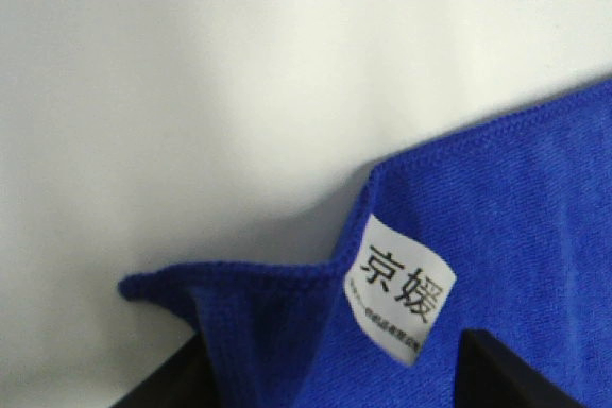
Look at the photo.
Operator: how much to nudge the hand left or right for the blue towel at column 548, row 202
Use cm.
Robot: right by 6.2
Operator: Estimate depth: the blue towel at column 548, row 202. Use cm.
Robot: 15.3
